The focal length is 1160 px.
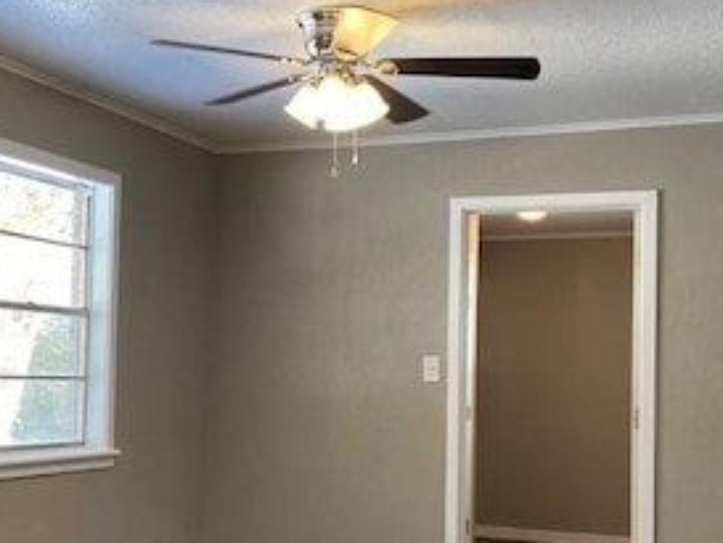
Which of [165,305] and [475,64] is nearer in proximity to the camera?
[475,64]

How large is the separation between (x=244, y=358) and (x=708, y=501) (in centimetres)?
232

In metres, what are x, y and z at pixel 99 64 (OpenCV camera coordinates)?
(-1.02, -0.80, 4.47)

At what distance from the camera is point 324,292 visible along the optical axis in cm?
588

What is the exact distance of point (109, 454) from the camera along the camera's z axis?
5.03 metres

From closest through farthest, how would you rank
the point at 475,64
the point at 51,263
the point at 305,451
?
the point at 475,64 < the point at 51,263 < the point at 305,451

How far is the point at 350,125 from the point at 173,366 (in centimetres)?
229

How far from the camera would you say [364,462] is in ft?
18.8

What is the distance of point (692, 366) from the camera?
5.28 m

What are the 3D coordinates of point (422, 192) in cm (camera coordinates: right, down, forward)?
(29, -39, 577)

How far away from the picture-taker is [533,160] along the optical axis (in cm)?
561

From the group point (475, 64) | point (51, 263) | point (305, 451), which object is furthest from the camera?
point (305, 451)

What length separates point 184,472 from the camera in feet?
18.8

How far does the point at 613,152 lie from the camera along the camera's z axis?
548 centimetres

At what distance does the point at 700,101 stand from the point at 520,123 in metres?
0.80

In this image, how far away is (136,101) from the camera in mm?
5093

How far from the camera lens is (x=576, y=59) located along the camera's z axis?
443 centimetres

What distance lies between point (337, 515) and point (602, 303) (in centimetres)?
395

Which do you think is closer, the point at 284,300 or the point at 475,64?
the point at 475,64

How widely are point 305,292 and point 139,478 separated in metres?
1.29

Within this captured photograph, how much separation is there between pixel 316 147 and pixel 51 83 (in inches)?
64.5

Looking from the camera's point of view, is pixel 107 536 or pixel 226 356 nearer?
pixel 107 536

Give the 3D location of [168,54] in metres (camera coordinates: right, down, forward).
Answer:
(-0.72, -0.81, 4.30)
